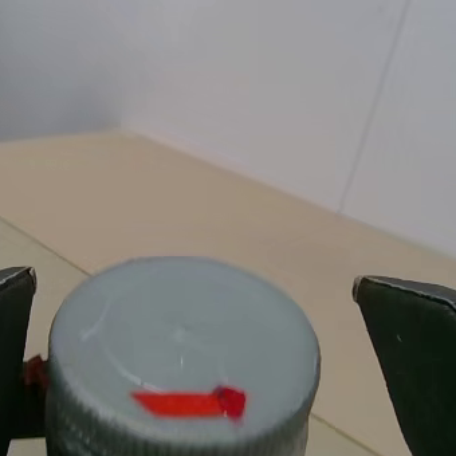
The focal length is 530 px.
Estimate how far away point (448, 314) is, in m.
0.075
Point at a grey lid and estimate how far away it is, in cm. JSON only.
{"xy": [184, 348], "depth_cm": 7.8}
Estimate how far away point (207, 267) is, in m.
0.097
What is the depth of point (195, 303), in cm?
8.7
